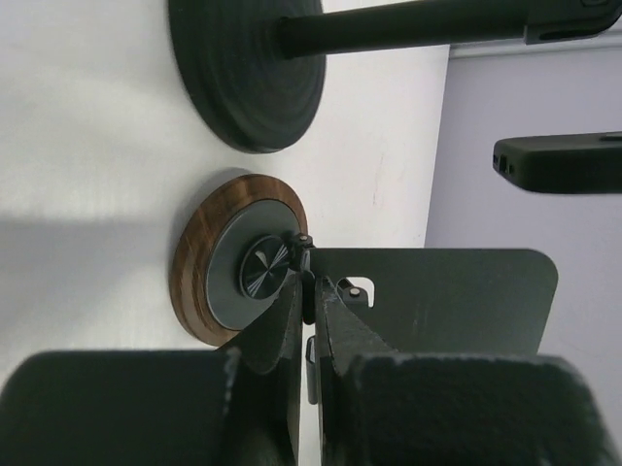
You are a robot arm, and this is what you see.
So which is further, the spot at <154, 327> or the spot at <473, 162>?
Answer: the spot at <473, 162>
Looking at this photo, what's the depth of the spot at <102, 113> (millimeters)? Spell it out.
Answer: one hundred thirty-five millimetres
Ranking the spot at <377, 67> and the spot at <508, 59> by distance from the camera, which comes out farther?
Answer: the spot at <508, 59>
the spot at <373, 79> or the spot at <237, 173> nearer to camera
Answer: the spot at <237, 173>
